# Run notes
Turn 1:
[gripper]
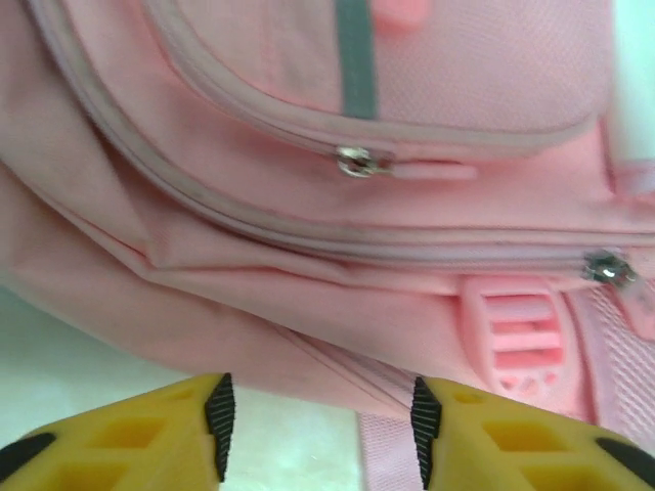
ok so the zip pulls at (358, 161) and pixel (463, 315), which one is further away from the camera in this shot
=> pixel (463, 315)
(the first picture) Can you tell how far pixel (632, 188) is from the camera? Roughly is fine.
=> 5 inches
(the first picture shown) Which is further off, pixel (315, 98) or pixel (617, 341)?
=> pixel (617, 341)
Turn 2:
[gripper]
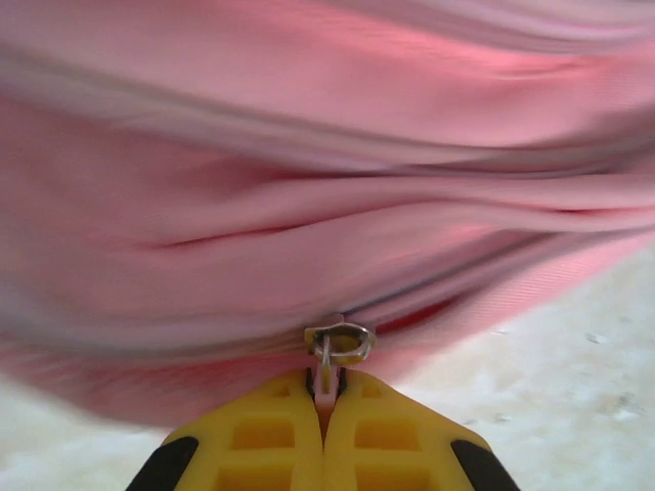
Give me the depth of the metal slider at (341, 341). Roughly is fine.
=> 6 inches
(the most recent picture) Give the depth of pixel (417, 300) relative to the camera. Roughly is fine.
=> 6 inches
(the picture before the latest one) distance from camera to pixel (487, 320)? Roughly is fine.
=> 5 inches
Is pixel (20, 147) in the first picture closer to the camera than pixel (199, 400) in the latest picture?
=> yes
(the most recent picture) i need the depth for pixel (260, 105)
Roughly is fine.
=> 5 inches
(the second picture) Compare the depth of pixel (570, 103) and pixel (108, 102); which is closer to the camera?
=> pixel (108, 102)
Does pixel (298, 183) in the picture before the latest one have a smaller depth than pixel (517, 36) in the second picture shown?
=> yes
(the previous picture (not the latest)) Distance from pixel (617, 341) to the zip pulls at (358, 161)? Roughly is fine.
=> 4 inches
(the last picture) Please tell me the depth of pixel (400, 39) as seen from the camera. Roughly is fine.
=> 5 inches
